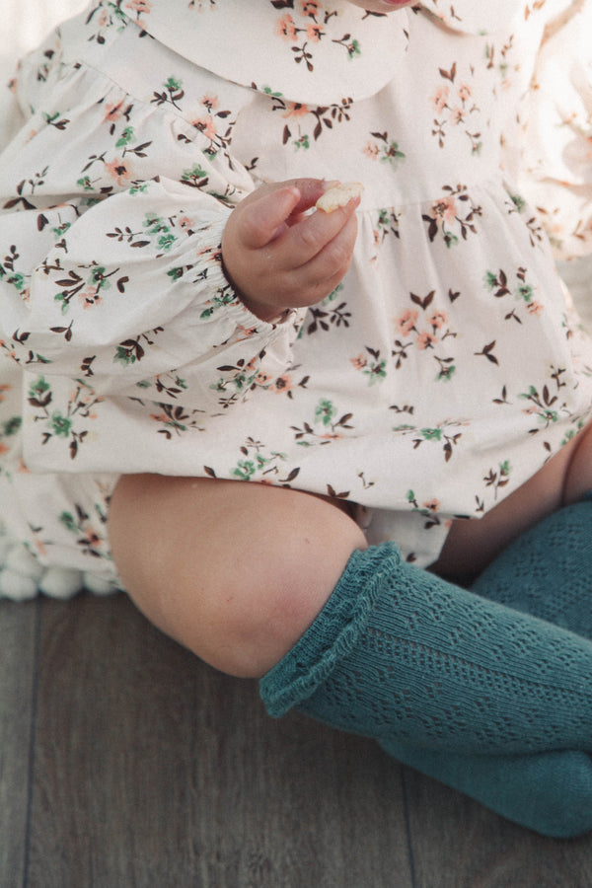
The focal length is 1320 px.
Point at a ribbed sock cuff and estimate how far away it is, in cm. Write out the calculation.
Location: (329, 631)
Edge pixels: (269, 712), (392, 543)
Apparent size = √((392 - 269)² + (712 - 543)²) = 209 px
True size ≈ 8.3 cm
Distance from the camera = focal length × true size / apparent size = 1320 × 8.3 / 209 = 52.4 cm
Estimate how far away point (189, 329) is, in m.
0.505
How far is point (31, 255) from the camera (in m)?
0.532
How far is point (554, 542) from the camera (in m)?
0.615
